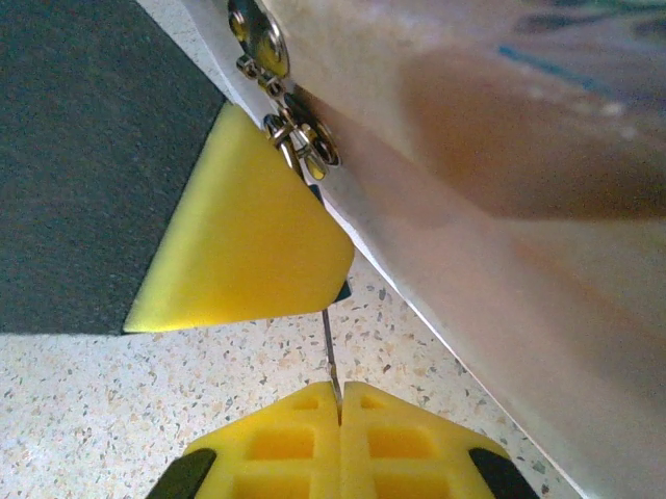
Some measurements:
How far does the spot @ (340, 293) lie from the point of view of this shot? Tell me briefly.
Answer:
Somewhere near 8.6 centimeters.
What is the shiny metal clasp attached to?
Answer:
The pale, glossy box-like item
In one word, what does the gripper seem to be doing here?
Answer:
Grasping
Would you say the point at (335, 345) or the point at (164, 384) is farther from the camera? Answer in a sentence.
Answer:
The point at (164, 384) is further.
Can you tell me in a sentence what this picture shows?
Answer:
Yellow gripper fingers meet at a thin, dark metal piece above a speckled surface, near a yellow and dark grey object and a pale, glossy item with a shiny metal clasp.
